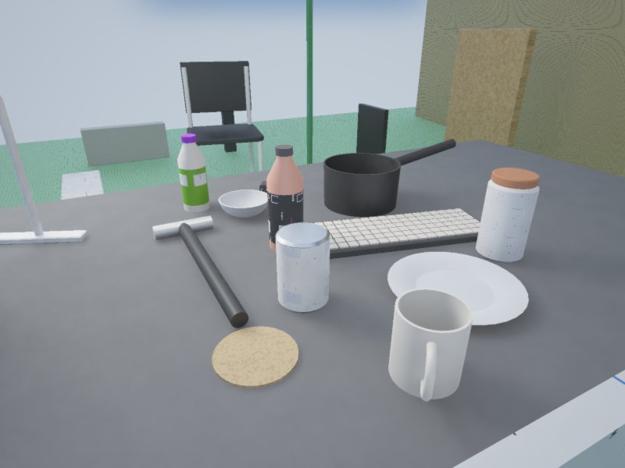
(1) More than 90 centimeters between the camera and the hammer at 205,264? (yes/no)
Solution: no
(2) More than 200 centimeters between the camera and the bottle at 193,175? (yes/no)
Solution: no
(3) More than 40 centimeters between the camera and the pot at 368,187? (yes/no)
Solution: yes
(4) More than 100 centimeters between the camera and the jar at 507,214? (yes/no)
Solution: no
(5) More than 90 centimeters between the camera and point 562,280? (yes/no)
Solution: no
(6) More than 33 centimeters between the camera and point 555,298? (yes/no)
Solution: yes
